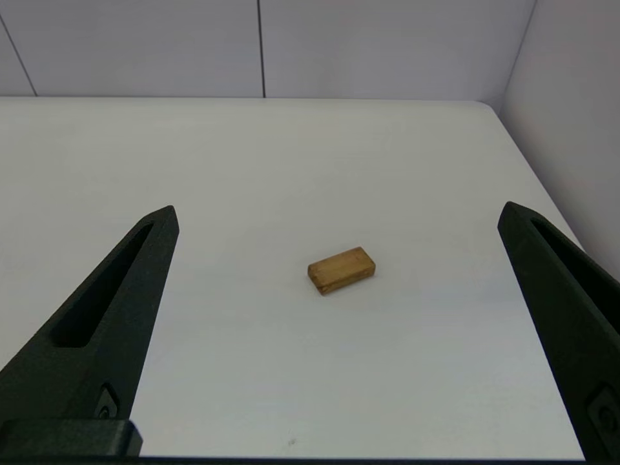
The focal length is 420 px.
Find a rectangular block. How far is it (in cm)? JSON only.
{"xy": [347, 267], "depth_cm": 40.3}
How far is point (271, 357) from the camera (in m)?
0.35
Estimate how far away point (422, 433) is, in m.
0.30
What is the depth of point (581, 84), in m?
0.49
